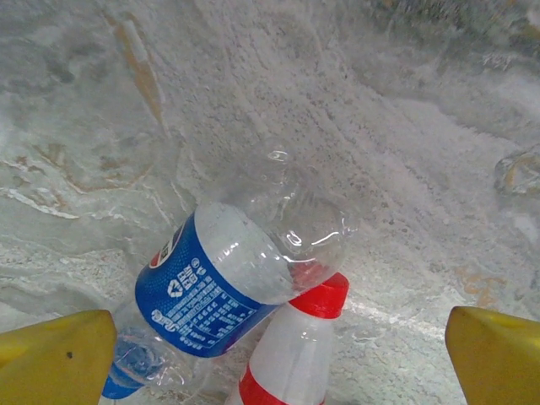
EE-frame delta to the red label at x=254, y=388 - 12 mm to the left, 82 mm down and 39 mm forward
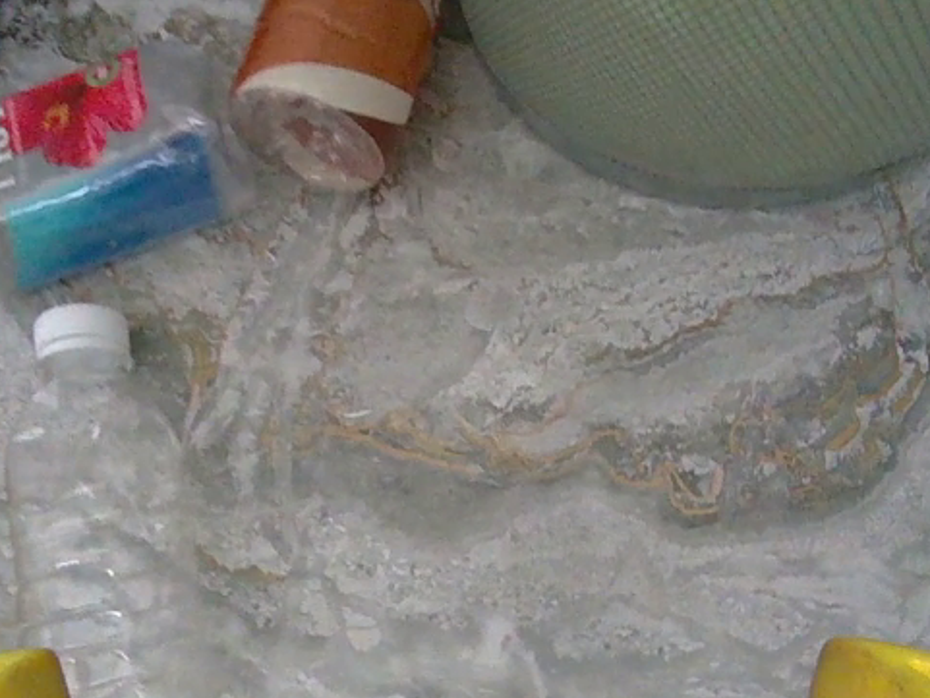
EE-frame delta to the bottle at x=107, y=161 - 107 mm to the left, 36 mm up and 186 mm forward
